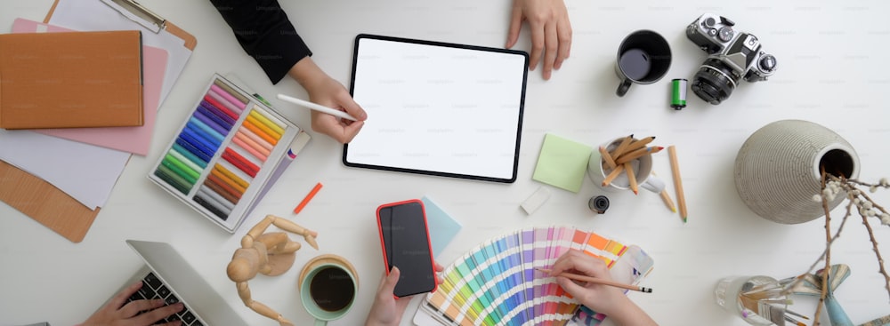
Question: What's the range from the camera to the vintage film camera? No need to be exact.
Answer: 94cm

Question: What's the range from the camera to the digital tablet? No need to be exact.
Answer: 98cm

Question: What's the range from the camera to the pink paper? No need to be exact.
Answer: 98cm

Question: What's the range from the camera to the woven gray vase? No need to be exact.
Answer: 83cm

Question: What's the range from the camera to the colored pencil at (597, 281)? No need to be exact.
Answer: 90cm

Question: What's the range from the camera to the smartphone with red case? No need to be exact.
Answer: 93cm

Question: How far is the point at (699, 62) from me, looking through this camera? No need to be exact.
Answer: 100cm

